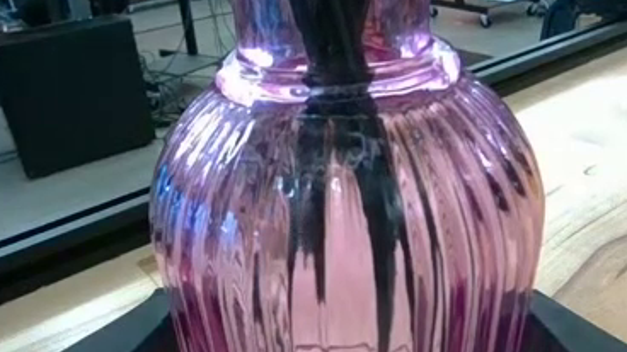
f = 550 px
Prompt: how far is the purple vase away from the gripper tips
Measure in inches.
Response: My estimate: 1.7 in.

